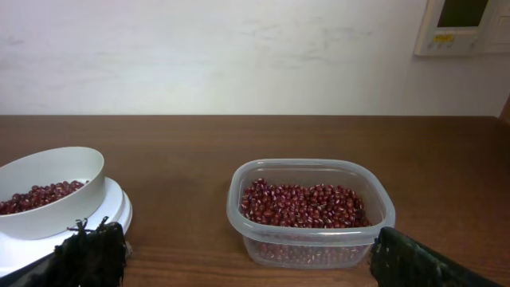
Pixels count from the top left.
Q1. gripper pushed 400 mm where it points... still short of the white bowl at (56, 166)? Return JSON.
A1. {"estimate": false}

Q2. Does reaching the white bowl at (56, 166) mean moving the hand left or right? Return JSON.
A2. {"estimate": "left"}

